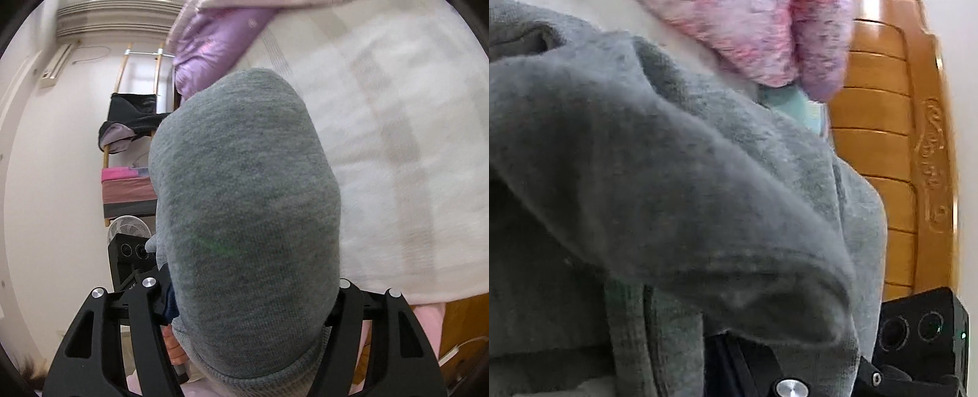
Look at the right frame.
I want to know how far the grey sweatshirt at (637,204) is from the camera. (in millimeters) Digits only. 66
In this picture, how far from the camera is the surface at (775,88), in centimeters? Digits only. 96.0
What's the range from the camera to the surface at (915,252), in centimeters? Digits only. 138.2
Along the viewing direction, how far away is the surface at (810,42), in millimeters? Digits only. 944
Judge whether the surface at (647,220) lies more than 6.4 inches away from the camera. No
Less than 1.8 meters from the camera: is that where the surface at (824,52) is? Yes
